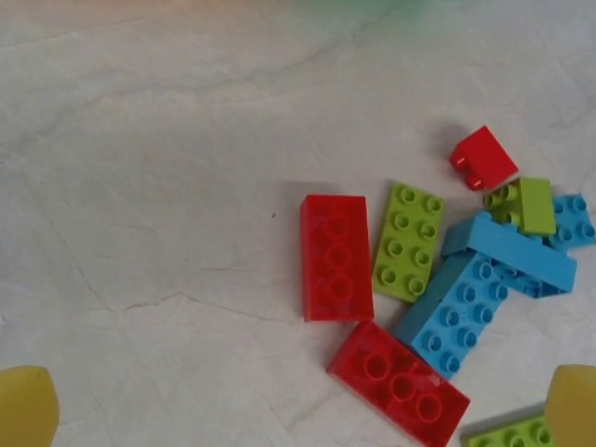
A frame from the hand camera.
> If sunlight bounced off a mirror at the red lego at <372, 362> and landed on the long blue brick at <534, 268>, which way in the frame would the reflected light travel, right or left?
right
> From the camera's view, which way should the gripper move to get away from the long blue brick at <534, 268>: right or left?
left
